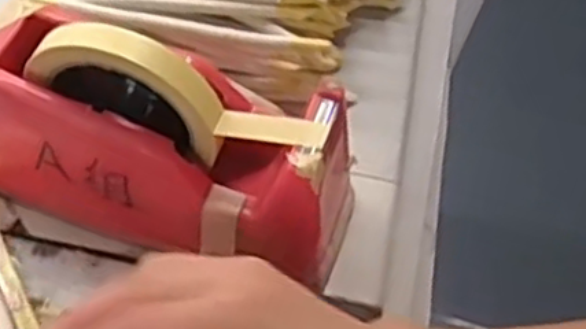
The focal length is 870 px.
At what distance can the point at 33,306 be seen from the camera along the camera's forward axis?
17.31 inches

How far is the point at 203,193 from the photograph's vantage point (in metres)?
0.42

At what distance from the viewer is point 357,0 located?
1.832 ft

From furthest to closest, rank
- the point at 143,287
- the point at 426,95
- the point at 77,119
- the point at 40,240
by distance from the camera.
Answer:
the point at 426,95 > the point at 40,240 > the point at 77,119 > the point at 143,287

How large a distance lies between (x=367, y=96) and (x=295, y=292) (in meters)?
0.20

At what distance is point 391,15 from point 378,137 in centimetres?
10.7

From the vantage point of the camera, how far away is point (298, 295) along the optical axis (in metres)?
0.36

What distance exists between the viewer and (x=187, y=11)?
51.4 cm

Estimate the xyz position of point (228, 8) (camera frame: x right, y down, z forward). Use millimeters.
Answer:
(-39, -94, 515)

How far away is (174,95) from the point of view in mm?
401

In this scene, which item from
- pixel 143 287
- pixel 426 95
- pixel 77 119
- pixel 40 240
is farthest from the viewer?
pixel 426 95

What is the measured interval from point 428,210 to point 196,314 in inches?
10.63

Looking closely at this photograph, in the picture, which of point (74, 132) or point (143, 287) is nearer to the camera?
point (143, 287)

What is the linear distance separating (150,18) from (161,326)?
0.23 m

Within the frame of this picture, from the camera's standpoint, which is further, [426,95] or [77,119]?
[426,95]

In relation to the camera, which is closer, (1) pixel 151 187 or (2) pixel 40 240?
(1) pixel 151 187

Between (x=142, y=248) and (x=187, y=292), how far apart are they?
121 millimetres

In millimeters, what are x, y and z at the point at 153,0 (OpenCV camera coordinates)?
(-85, -100, 518)

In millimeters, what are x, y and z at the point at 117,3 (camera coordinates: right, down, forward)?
(-108, -99, 520)

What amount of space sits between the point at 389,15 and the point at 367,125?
100mm

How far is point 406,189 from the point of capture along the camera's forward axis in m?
0.58

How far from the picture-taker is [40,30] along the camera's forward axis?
1.410 ft

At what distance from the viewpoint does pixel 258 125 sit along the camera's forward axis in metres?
0.41
